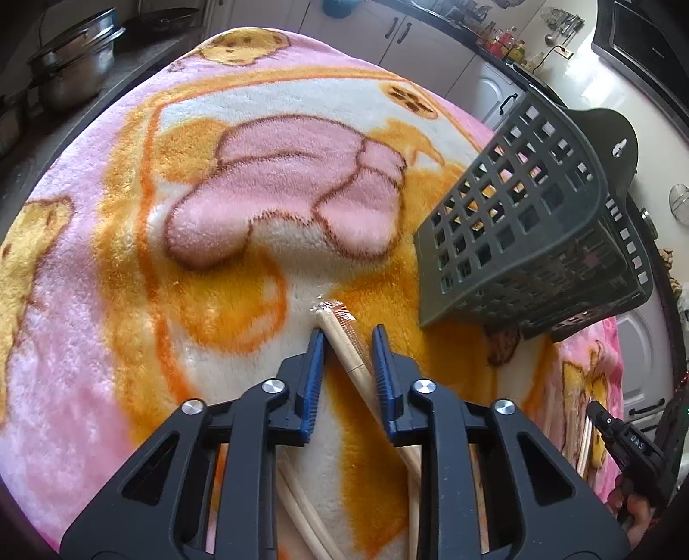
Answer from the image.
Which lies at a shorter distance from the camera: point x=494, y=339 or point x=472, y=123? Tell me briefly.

point x=494, y=339

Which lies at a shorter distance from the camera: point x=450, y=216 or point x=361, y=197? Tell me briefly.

point x=450, y=216

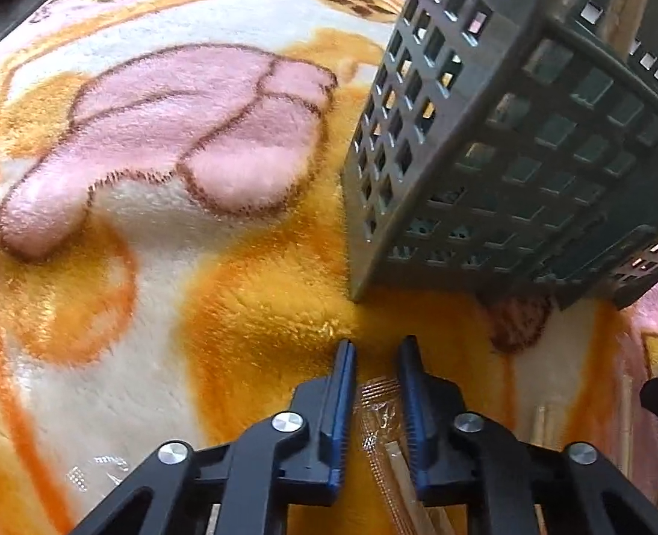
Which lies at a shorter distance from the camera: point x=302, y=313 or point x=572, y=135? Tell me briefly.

point x=572, y=135

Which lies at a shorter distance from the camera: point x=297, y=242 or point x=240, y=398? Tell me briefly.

point x=240, y=398

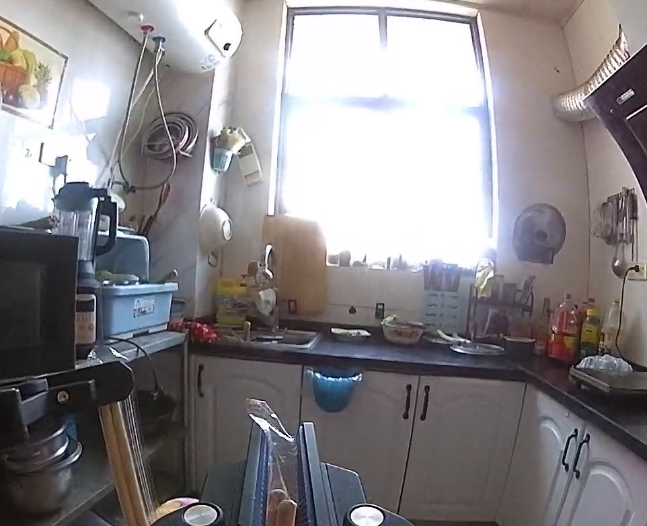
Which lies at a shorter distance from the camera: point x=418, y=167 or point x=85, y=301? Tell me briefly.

point x=85, y=301

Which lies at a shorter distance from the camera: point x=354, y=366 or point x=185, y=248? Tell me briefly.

point x=354, y=366

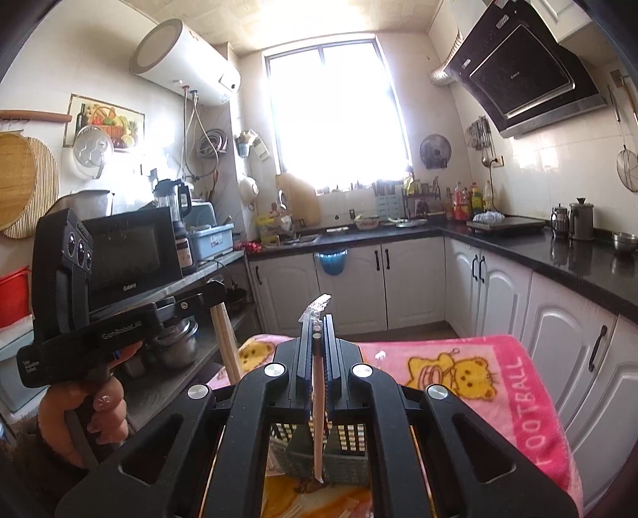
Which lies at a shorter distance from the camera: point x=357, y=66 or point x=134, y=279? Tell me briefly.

point x=134, y=279

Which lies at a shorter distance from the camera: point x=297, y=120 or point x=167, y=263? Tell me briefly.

point x=167, y=263

